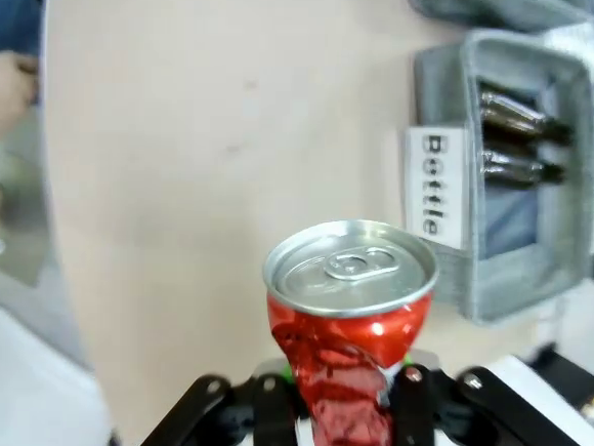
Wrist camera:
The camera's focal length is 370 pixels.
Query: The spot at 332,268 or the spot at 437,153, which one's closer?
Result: spot at 332,268
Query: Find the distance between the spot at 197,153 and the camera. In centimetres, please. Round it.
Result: 31
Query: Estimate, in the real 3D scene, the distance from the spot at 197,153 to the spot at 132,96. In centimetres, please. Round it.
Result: 8
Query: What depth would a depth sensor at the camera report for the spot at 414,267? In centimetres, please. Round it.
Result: 12
